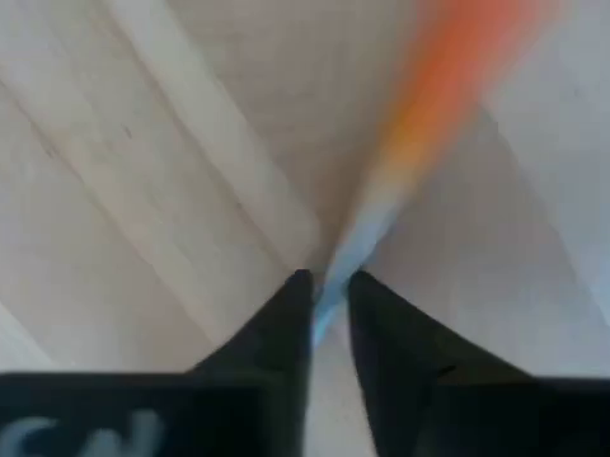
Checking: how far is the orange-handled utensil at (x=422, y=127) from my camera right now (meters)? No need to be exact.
0.09 metres

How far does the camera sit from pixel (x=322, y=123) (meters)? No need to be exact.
0.09 metres

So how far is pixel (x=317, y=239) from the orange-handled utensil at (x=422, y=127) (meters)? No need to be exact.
0.04 metres

